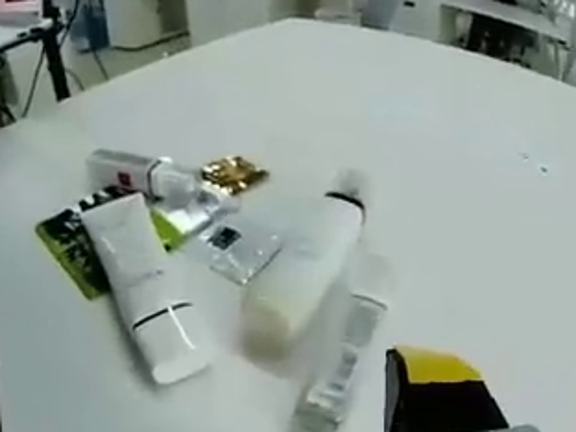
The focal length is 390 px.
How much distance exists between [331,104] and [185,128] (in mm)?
215

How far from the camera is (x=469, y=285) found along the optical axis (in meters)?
0.293

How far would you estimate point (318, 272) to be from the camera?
0.251 m

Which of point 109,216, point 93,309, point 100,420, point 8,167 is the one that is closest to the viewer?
point 100,420

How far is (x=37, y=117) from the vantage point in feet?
1.675

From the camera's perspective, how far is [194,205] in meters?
0.350

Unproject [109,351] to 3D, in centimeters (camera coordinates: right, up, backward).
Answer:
(-11.2, -9.2, -22.7)

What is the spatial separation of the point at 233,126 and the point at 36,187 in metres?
0.254

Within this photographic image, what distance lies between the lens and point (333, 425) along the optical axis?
0.612ft

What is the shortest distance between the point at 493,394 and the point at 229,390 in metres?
0.176

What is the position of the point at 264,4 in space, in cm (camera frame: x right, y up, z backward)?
(-9.4, 141.8, -237.4)

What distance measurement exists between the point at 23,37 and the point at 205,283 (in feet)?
1.805

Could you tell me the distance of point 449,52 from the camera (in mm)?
872

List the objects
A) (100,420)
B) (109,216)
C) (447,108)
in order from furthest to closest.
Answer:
(447,108), (109,216), (100,420)

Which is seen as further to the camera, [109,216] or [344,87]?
[344,87]

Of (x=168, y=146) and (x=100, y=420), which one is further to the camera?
(x=168, y=146)

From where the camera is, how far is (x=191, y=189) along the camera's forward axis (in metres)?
0.344

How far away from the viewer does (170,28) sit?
3.536 m

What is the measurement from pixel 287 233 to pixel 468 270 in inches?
6.33

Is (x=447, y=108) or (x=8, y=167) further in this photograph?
(x=447, y=108)

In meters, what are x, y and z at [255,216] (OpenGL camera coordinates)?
(-0.029, -0.001, -0.347)

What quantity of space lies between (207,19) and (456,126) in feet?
8.808

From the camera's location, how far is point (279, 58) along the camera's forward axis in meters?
0.733
